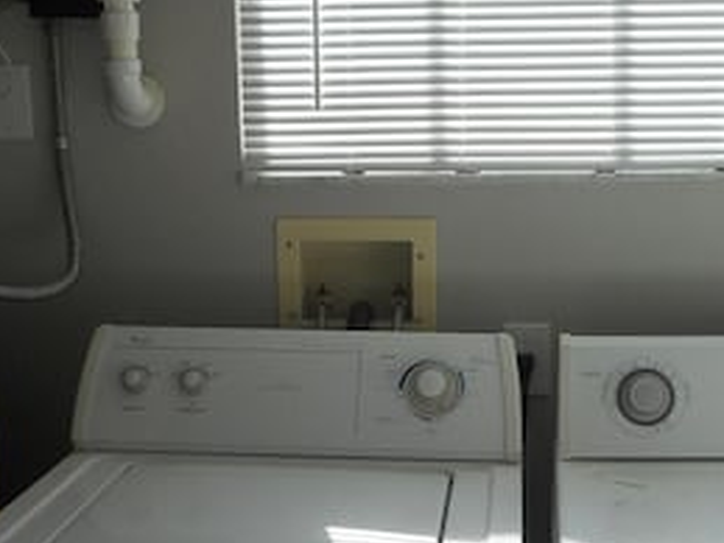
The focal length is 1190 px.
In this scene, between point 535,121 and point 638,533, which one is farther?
point 535,121

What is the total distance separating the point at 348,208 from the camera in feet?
6.80

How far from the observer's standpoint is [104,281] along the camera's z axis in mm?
2129

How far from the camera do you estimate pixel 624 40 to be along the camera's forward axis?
6.51 ft

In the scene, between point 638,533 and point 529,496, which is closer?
point 638,533

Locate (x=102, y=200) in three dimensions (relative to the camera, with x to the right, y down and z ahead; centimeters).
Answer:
(-45, -12, 211)

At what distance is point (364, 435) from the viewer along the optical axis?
1806 millimetres

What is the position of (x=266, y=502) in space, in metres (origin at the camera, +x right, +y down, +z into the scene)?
(-0.13, 0.31, 1.61)

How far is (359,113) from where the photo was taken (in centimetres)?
206

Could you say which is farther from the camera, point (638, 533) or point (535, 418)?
point (535, 418)

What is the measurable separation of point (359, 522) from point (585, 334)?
666 millimetres

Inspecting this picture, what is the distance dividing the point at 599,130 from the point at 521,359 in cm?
41

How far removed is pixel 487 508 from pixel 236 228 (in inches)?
29.7

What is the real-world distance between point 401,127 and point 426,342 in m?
0.41

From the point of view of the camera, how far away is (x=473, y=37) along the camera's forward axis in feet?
6.63

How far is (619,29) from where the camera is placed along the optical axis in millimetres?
1984

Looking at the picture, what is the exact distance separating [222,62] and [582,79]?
2.00 ft

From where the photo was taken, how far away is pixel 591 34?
6.54 ft

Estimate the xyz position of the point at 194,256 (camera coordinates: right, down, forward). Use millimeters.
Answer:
(-290, -25, 2106)

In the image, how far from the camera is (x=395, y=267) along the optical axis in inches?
82.6

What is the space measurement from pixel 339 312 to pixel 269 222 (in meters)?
0.20
